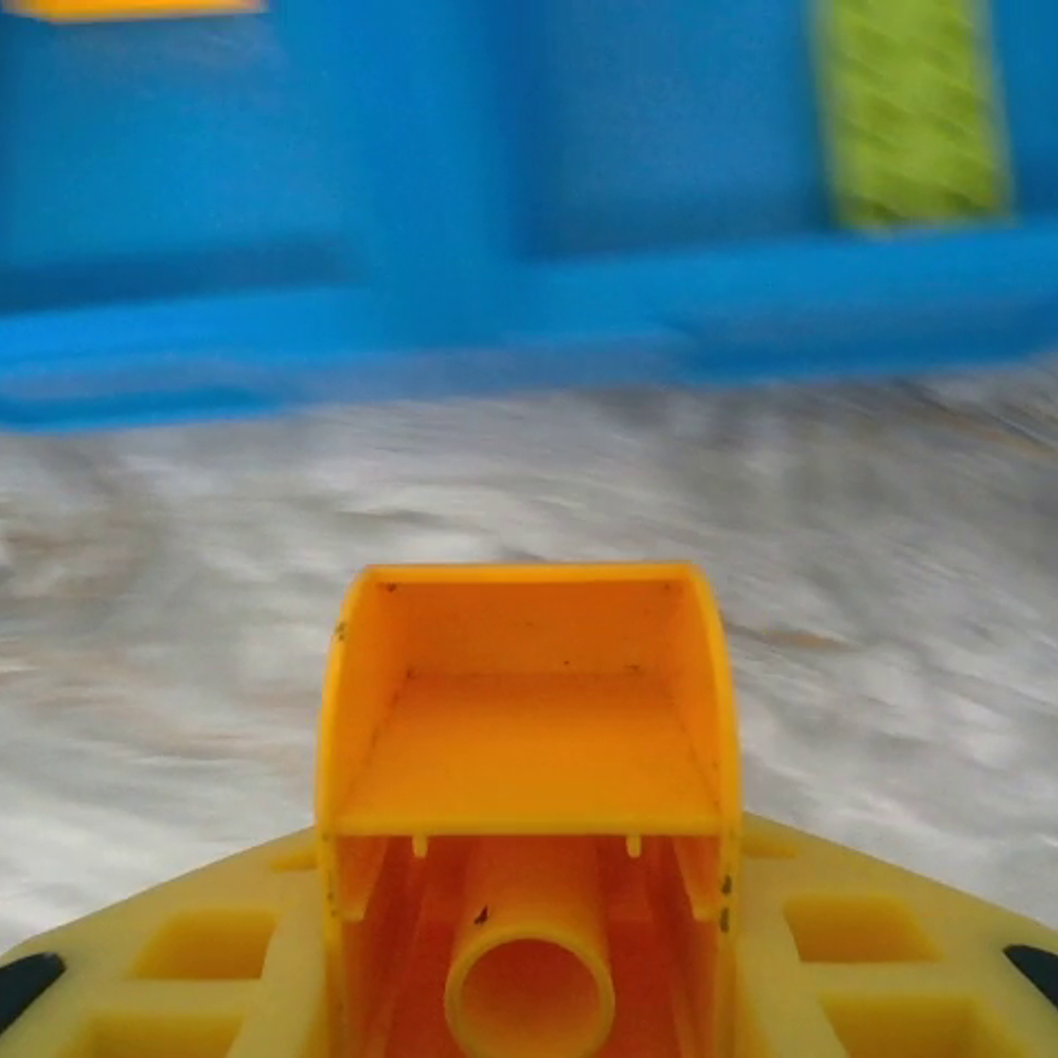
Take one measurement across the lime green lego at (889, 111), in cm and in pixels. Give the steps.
Real size ≈ 3.4 cm
Edge pixels: (827, 118), (998, 101)
Apparent size = √((998 - 827)² + (118 - 101)²) = 172 px
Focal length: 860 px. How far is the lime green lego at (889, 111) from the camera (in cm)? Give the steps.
Depth = focal length × real size / apparent size = 860 × 3.4 / 172 = 17.0 cm
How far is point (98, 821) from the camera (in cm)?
21.1
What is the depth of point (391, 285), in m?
0.147
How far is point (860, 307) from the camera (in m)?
0.146
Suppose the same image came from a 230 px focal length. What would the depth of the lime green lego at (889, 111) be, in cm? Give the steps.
Depth = focal length × real size / apparent size = 230 × 3.4 / 172 = 4.5 cm
